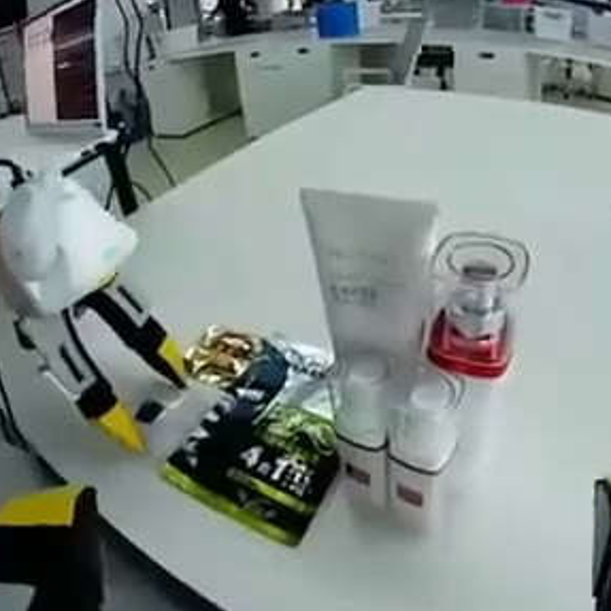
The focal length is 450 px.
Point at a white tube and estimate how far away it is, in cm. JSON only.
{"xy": [369, 241], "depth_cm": 18.4}
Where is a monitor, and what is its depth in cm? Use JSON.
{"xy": [62, 39], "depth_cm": 53.4}
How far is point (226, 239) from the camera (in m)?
0.542
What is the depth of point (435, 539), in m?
0.232
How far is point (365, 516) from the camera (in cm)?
25.0
